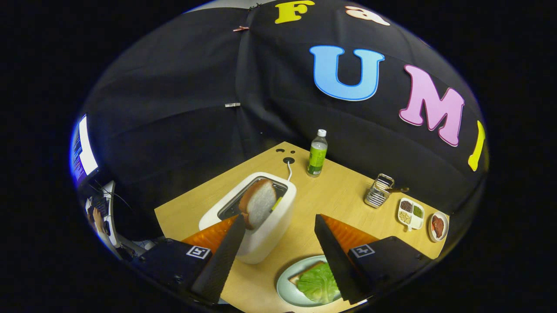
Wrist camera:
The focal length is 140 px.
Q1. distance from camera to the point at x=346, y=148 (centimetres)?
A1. About 64.4cm.

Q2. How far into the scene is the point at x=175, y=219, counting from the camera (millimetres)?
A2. Depth: 336mm.

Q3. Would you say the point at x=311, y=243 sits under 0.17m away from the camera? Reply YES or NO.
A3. NO.

